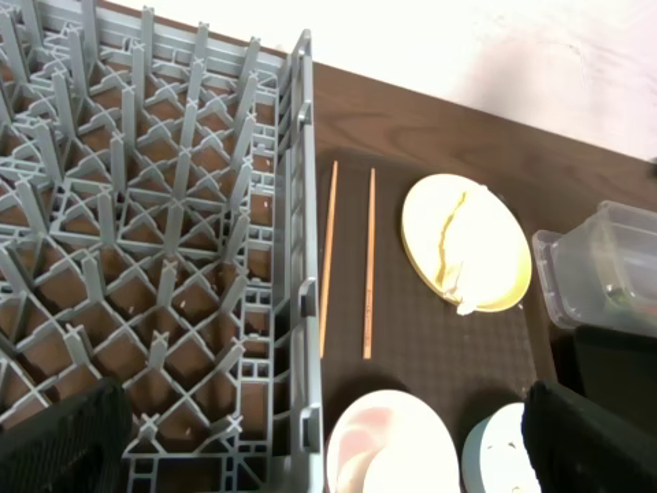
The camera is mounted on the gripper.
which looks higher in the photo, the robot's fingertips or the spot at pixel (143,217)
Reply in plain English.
In the photo, the spot at pixel (143,217) appears higher than the robot's fingertips.
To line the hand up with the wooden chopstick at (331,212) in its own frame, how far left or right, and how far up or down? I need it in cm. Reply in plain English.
The sideways and vertical offset from the gripper's axis to the wooden chopstick at (331,212) is 1.2 cm right and 11.5 cm down.
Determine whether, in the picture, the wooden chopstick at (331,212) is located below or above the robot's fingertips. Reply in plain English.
The wooden chopstick at (331,212) appears above the robot's fingertips in the picture.
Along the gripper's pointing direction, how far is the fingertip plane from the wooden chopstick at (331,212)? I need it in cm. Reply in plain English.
Ignoring sideways offset, the wooden chopstick at (331,212) is ahead of the fingertips along the approach axis by 39.7 cm.
